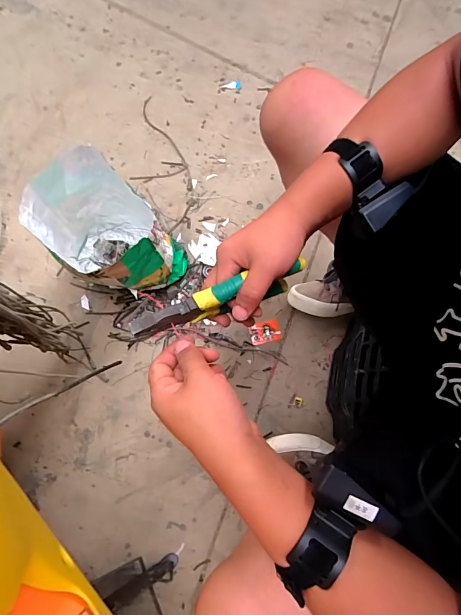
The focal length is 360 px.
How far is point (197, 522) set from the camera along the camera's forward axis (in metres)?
0.697

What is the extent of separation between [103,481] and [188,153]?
2.722 ft

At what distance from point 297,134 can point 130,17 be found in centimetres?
103.6

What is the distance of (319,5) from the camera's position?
1138 millimetres

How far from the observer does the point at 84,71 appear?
1102mm

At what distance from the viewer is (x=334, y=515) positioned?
0.251 metres

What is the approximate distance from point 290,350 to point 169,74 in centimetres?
85.1

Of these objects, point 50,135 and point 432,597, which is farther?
point 50,135

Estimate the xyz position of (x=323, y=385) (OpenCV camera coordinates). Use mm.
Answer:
(212, 178, 780)

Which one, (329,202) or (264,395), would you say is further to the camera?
(264,395)

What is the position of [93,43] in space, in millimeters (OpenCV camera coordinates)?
(-393, -756, 1142)

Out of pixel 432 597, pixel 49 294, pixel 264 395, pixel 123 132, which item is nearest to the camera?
pixel 432 597

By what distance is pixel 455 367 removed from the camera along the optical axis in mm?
365

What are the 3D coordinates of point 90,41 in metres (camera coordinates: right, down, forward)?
(-0.402, -0.762, 1.143)

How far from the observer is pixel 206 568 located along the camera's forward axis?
67.0cm

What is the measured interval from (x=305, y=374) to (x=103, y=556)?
0.560 m

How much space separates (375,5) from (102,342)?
49.74 inches

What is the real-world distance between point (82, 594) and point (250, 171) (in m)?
0.938

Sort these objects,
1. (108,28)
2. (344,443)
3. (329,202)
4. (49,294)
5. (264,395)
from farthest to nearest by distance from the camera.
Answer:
(108,28)
(49,294)
(264,395)
(344,443)
(329,202)

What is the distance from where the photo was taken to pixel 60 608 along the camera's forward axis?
0.453 meters

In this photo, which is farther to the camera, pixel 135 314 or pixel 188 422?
pixel 135 314

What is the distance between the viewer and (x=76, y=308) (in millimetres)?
862

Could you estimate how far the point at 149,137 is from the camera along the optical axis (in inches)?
40.10
